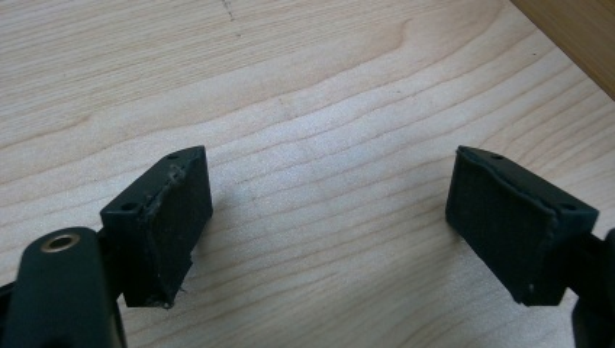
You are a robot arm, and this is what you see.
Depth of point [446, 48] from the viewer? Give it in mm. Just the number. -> 131
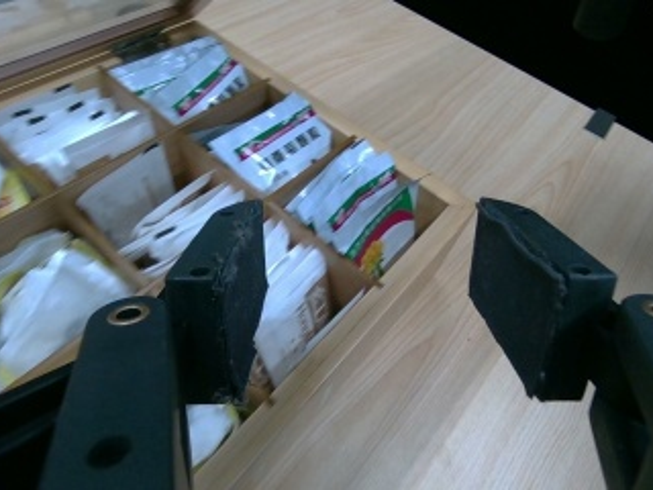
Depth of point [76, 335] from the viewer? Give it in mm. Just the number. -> 182
